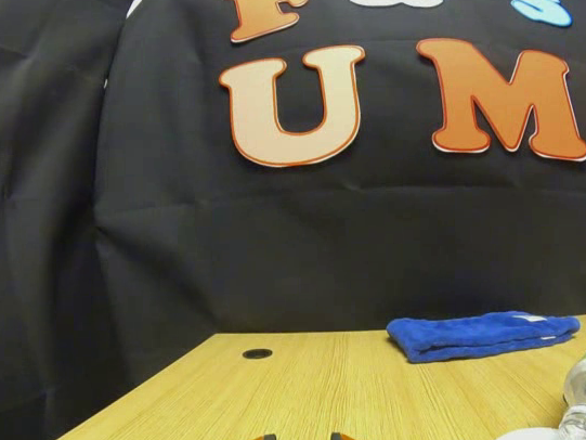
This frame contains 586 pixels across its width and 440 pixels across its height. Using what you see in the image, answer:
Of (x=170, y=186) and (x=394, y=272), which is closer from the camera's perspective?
(x=394, y=272)

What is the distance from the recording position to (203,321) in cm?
76.2

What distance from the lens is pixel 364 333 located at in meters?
0.668

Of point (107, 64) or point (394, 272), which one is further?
point (107, 64)

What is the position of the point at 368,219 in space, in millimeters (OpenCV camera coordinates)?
(150, -4, 681)

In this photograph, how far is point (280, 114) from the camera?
733mm

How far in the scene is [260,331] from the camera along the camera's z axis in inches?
28.94

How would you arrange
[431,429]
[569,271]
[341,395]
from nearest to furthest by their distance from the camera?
[431,429], [341,395], [569,271]

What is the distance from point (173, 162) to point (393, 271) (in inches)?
22.23

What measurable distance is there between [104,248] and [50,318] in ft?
0.813

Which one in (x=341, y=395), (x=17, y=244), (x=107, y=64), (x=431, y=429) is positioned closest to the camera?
(x=431, y=429)

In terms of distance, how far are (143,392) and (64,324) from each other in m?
0.295

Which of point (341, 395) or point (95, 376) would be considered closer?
point (341, 395)

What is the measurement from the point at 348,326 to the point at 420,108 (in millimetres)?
545

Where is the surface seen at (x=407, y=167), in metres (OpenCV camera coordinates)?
(0.225, -0.127, 0.664)

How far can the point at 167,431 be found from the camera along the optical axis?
274 millimetres

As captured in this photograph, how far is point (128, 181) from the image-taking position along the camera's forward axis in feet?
2.471

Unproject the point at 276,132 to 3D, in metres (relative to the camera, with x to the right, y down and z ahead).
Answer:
(-0.035, -0.218, 0.736)

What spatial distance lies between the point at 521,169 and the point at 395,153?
269 mm

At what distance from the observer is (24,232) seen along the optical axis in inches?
19.36

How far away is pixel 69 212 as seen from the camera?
0.625 m

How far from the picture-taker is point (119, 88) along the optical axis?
769 mm

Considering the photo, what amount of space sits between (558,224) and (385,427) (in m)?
0.606
